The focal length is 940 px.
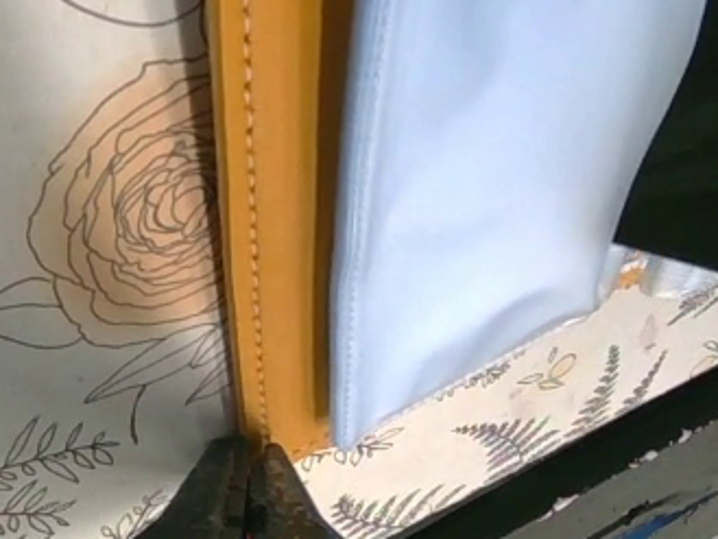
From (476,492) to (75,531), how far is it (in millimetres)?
125

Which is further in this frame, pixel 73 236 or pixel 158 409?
pixel 158 409

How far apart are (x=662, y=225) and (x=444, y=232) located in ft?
0.163

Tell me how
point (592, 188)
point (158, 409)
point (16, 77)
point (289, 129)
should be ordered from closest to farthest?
point (16, 77) < point (289, 129) < point (158, 409) < point (592, 188)

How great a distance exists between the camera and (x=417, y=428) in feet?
0.599

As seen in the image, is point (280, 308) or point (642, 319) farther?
point (642, 319)

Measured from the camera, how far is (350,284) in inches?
4.93

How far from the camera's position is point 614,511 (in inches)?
11.90

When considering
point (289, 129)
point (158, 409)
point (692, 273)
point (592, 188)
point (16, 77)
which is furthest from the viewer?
point (692, 273)

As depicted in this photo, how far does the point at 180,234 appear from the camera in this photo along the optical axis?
0.362 ft

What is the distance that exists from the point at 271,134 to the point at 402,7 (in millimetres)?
20

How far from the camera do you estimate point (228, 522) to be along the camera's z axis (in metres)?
0.104

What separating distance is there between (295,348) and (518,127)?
0.140 feet

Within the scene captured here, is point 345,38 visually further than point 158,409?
No

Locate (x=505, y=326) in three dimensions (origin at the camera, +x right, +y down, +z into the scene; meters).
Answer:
(0.024, 0.010, 0.162)

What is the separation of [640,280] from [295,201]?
0.344 feet

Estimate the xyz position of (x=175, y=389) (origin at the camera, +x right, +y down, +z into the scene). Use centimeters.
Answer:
(-2.6, 1.7, 12.9)

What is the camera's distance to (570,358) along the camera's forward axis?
20.4cm

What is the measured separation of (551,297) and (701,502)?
0.223 meters

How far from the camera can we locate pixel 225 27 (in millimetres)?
92

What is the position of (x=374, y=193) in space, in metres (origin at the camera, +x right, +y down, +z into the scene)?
(0.001, -0.009, 0.116)

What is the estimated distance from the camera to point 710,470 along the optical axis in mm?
334

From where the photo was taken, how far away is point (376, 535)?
8.15 inches
